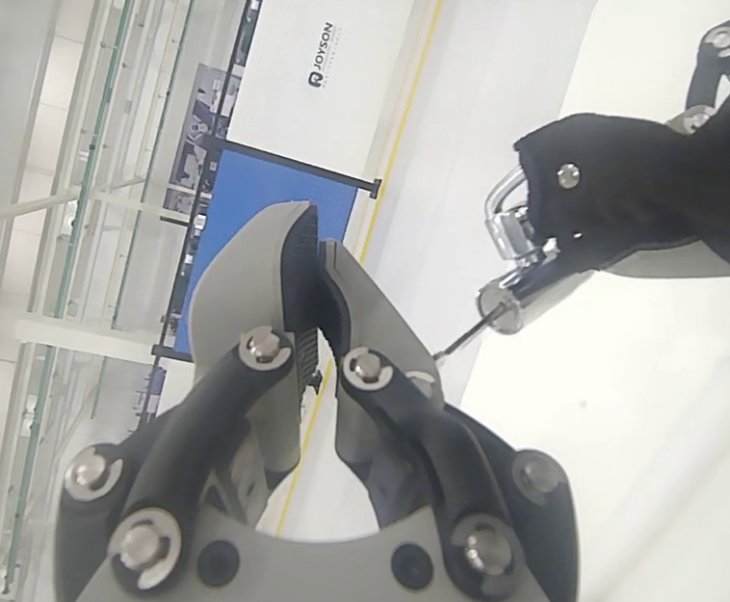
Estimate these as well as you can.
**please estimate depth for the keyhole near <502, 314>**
The keyhole near <502, 314> sits about 0.17 m away.

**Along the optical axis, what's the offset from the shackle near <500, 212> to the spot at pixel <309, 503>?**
2.81 m, approximately.

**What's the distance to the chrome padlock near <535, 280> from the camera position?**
0.17 m from the camera.

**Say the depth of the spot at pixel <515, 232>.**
Close to 0.17 m.

